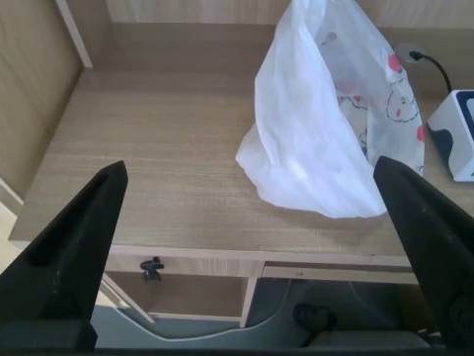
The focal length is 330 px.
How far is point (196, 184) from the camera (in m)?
0.427
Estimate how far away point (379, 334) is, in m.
0.965
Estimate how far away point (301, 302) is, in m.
1.019
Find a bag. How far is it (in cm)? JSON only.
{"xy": [336, 110], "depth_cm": 35.0}
